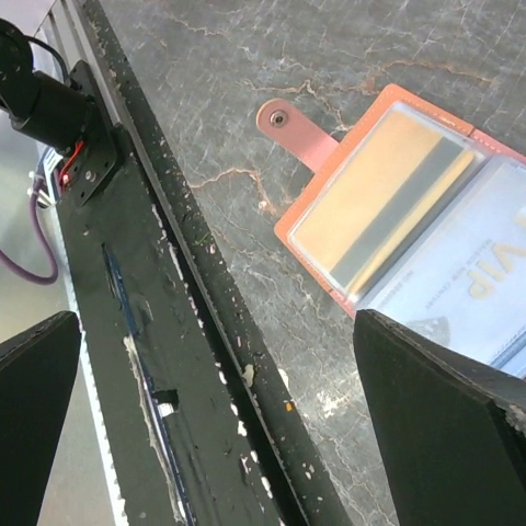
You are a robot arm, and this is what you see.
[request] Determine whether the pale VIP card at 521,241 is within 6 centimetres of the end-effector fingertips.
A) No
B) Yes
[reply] A) No
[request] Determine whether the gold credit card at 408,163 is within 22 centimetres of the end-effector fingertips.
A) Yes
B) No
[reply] A) Yes
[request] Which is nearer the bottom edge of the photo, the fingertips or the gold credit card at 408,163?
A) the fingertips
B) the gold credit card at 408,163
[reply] A) the fingertips
